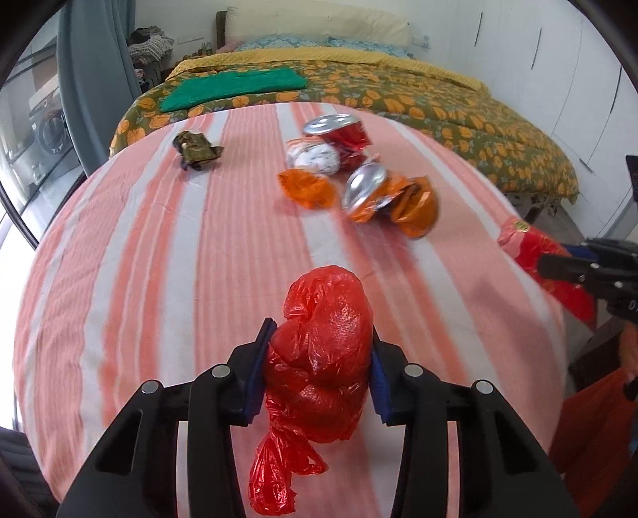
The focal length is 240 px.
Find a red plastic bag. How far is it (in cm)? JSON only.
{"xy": [318, 362], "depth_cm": 8.8}
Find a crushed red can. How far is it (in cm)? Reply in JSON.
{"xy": [342, 130], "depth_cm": 21.8}
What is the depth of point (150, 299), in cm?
14.8
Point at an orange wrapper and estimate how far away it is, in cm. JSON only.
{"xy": [309, 189], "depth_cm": 19.8}
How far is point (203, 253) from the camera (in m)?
0.176
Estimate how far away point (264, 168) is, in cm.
24.7
